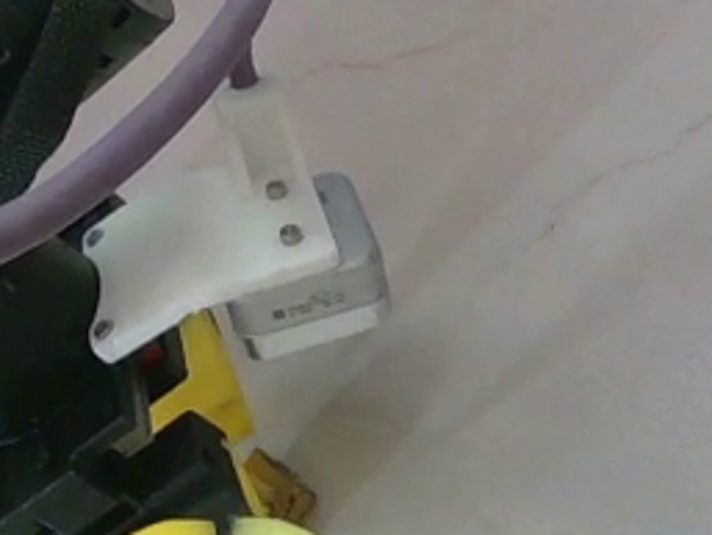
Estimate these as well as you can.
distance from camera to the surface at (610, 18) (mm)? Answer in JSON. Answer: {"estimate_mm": 389}
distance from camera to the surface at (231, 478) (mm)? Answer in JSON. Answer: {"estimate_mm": 290}
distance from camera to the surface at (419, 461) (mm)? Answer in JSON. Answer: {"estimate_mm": 348}
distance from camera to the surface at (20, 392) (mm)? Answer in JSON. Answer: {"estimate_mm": 276}
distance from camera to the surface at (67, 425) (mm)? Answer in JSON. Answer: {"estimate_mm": 277}
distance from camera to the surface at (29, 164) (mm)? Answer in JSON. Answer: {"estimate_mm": 233}
